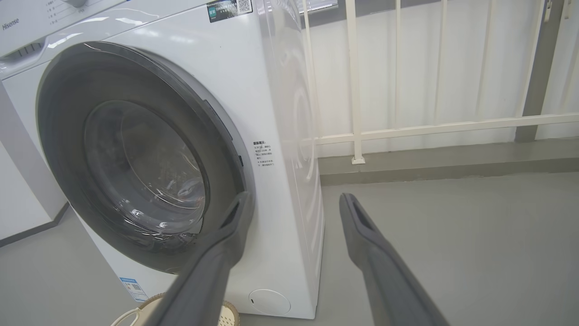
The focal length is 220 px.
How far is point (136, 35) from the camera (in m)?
0.342
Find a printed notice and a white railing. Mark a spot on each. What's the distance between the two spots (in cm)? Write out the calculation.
Printed notice: at (262, 148), depth ~ 37.4 cm
White railing: at (517, 121), depth ~ 94.7 cm
Offset in the image plane ~ 110.4 cm
Depth offset = 94.7 - 37.4 = 57.3 cm
Total distance = sqrt(offset in the image plane**2 + depth offset**2) = sqrt(110.4**2 + 57.3**2) = 124.4 cm
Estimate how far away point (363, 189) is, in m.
1.078
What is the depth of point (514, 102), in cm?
96.7
